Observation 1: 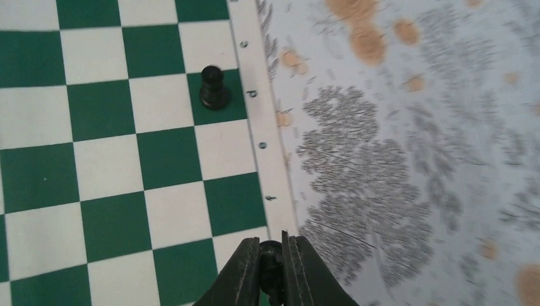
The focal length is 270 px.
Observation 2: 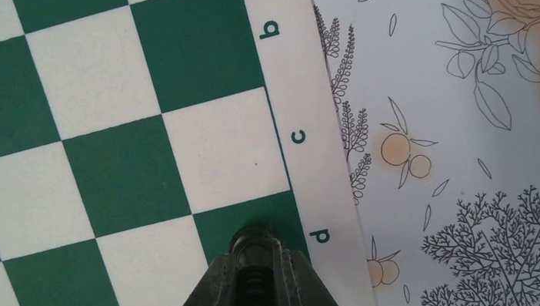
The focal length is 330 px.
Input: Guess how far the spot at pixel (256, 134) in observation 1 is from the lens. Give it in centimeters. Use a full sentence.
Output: The distance from the camera to the spot at pixel (256, 134) in observation 1 is 19.0 centimeters.
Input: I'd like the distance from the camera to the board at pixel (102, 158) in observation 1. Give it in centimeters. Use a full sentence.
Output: The range from the camera to the board at pixel (102, 158) in observation 1 is 17.0 centimeters.
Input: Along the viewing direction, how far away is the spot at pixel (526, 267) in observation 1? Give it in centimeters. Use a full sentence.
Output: The z-distance from the camera to the spot at pixel (526, 267) in observation 1 is 21.9 centimeters.
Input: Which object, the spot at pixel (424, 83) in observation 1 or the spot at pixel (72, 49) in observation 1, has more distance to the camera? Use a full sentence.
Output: Checking the spot at pixel (424, 83) in observation 1 against the spot at pixel (72, 49) in observation 1, the farther from the camera turns out to be the spot at pixel (424, 83) in observation 1.
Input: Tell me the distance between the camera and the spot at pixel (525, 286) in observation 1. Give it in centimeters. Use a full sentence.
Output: The distance between the lens and the spot at pixel (525, 286) in observation 1 is 21.7 centimeters.
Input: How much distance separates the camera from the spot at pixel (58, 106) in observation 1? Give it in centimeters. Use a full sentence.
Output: In camera coordinates, the spot at pixel (58, 106) in observation 1 has a depth of 16.9 centimeters.
